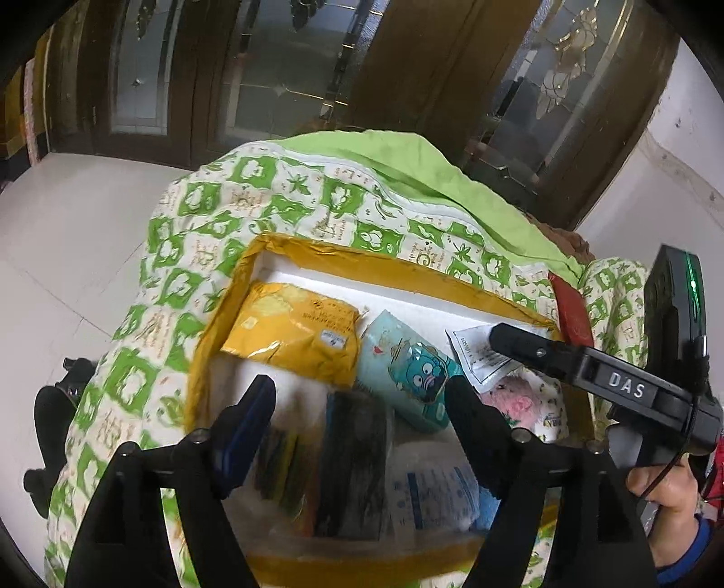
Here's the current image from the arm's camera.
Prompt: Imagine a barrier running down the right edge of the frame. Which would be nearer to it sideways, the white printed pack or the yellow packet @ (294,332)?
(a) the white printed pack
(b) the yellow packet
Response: (a)

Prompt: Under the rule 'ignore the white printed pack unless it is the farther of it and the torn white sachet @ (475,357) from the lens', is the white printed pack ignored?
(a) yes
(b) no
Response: (a)

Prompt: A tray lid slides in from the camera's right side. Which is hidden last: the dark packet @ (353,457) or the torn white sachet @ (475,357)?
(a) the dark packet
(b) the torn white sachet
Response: (a)

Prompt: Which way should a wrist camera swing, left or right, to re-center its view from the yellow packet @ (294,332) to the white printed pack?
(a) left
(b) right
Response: (b)

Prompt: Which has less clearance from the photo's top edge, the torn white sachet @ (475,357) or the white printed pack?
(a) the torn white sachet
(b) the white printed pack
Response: (a)

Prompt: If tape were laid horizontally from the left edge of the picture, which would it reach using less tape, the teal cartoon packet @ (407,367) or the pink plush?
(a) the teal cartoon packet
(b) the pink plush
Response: (a)

